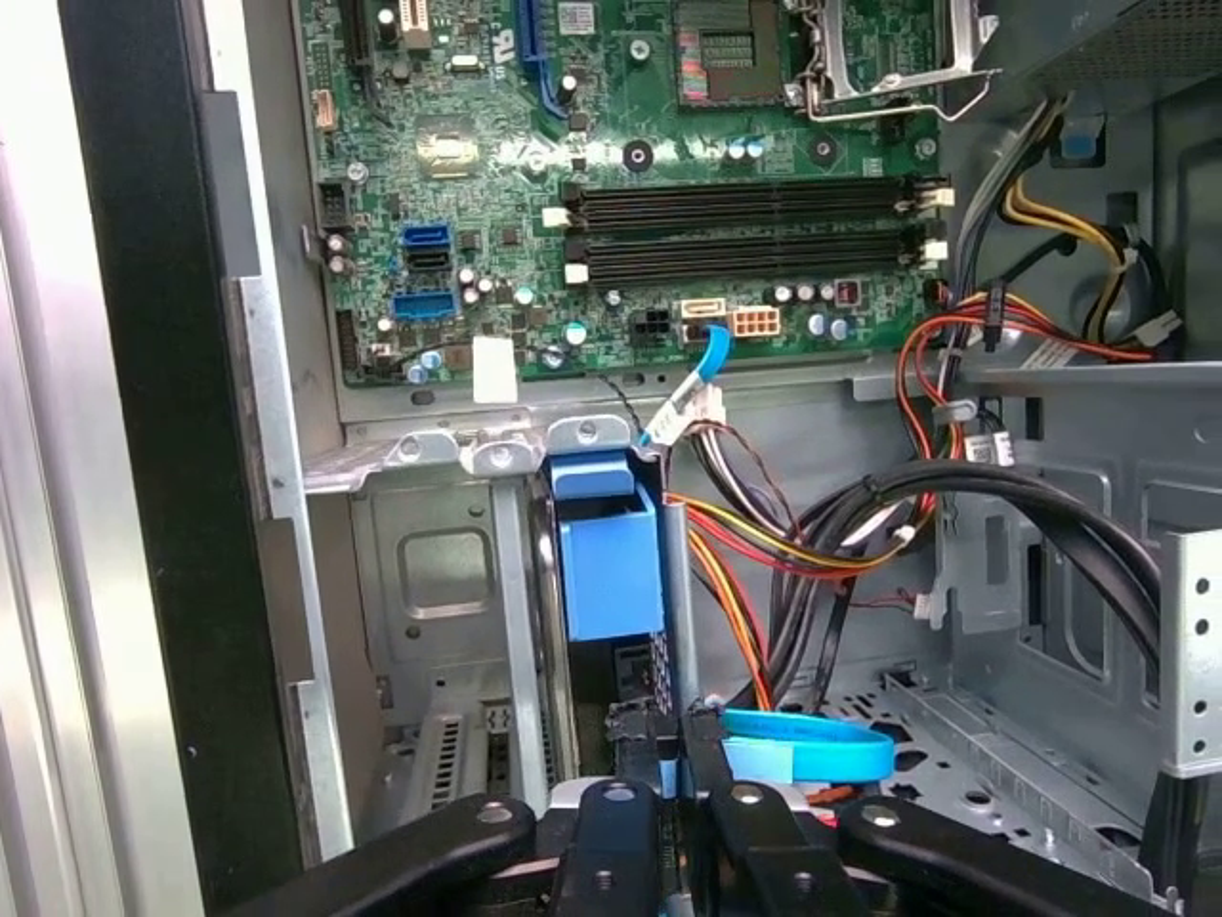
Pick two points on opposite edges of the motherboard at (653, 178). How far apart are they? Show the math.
True size ≈ 24.8 cm
Edge pixels: (317, 195), (937, 164)
Size in pixels = √((937 − 317)² + (195 − 164)²) = 621 px
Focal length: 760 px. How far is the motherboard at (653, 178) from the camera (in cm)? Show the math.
Distance = focal length × true size / size in pixels = 760 × 24.8 / 621 = 30.4 cm
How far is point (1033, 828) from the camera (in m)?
0.234
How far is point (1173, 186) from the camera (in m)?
0.331
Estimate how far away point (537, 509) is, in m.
0.170
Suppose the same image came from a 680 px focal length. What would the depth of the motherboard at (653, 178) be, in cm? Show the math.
Distance = focal length × true size / size in pixels = 680 × 24.8 / 621 = 27.2 cm
